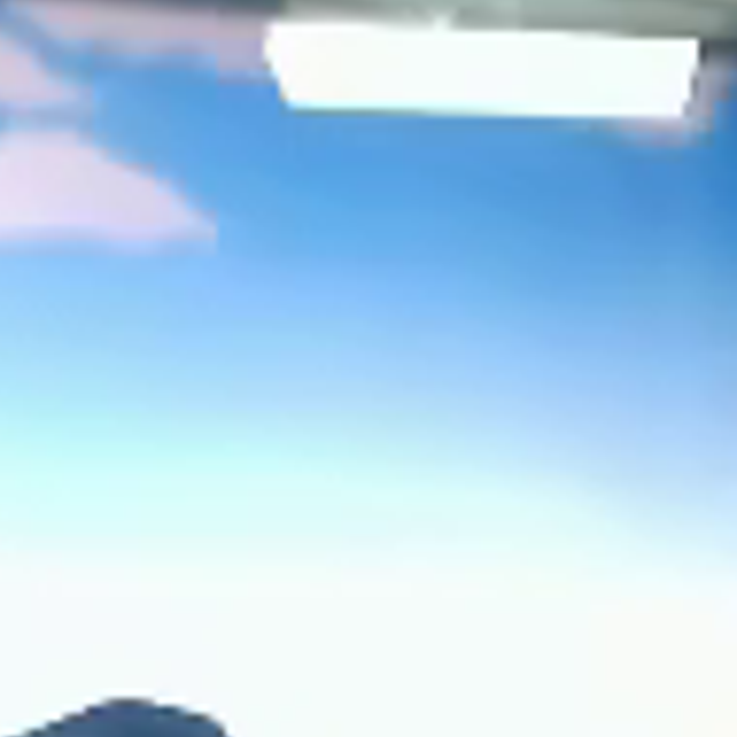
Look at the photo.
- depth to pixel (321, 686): 70.2 centimetres
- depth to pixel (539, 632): 75.3 centimetres
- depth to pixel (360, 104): 88.5 centimetres
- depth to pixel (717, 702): 76.2 centimetres
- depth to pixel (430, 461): 78.3 centimetres
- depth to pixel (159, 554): 71.2 centimetres
